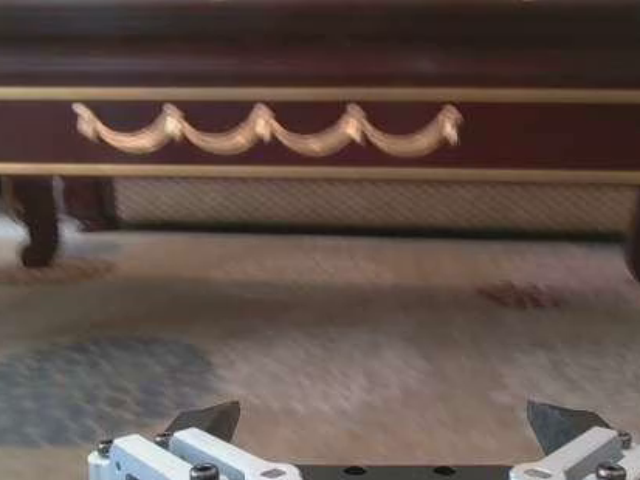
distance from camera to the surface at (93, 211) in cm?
approximately 200.9 cm
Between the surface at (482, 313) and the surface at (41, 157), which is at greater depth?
the surface at (482, 313)
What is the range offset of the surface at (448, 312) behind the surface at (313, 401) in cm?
approximately 37.6 cm
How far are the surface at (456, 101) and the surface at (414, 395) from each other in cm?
approximately 40.1 cm
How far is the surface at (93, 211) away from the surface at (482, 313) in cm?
approximately 135.6 cm
